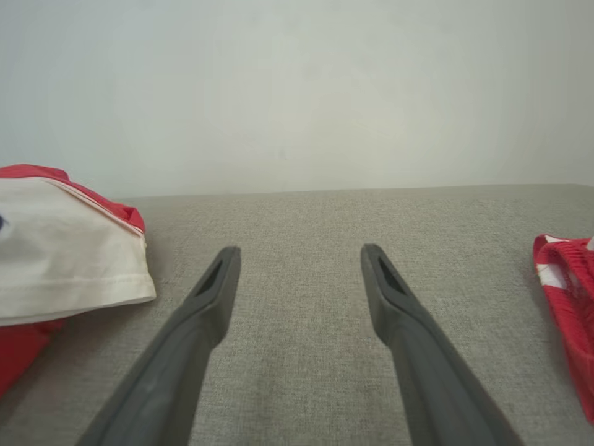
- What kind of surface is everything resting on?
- A grey, fabric-like tabletop
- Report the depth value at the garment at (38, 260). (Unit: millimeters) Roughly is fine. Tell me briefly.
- About 152 millimeters from the camera.
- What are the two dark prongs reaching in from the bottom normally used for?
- They are gripper fingers, used for grasping and holding things.
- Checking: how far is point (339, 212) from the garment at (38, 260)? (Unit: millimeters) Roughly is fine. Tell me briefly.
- approx 224 millimeters
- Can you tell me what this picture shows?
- Two dark gripper fingers point over a grey fabric-like surface, with red and white cloth items partly visible at the left and right edges and a pale wall behind.
